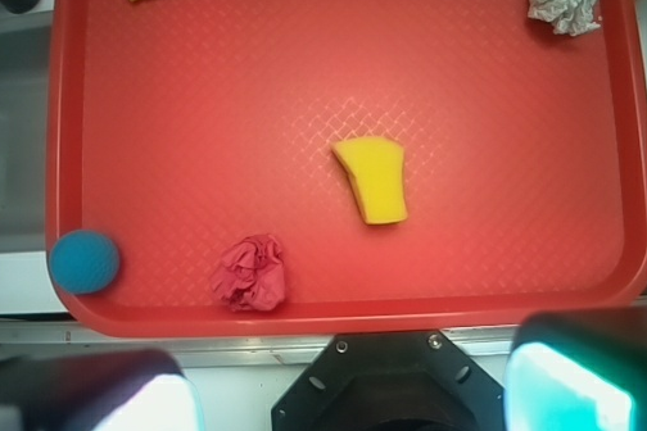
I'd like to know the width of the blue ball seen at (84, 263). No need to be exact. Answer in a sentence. The real width of the blue ball seen at (84, 263) is roughly 40 mm.
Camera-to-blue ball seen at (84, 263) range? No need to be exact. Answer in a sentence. Relative to the camera, the blue ball seen at (84, 263) sits at a depth of 257 mm.
